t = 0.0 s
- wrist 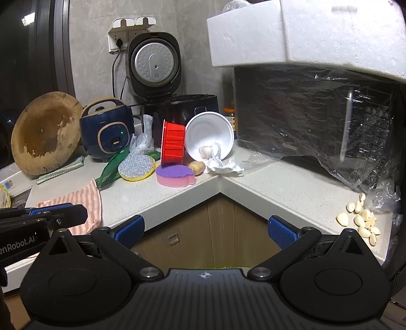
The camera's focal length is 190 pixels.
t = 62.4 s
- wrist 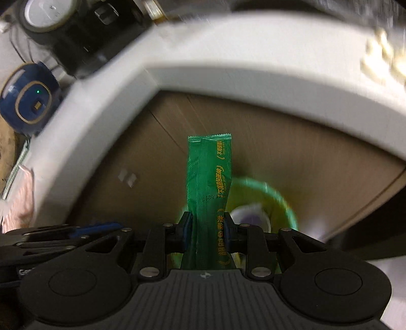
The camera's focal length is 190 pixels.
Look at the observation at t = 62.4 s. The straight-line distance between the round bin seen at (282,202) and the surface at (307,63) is 341 mm.
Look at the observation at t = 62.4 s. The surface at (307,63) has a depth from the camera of 136 mm.
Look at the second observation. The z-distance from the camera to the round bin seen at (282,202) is 418 mm.
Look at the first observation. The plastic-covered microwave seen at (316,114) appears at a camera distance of 350 mm.
